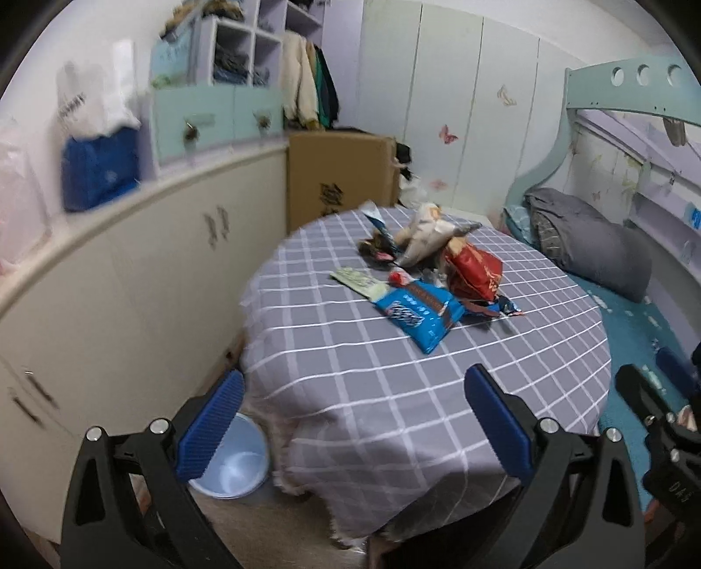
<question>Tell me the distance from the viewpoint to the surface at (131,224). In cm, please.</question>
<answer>45.8 cm</answer>
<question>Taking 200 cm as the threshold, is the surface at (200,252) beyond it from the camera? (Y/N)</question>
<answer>N</answer>
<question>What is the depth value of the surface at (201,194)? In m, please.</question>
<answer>0.676 m</answer>
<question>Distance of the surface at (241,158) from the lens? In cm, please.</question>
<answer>80.3 cm</answer>
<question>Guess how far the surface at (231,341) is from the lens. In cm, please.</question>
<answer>103.6 cm</answer>
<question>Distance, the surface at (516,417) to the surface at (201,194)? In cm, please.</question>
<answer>85.8 cm</answer>
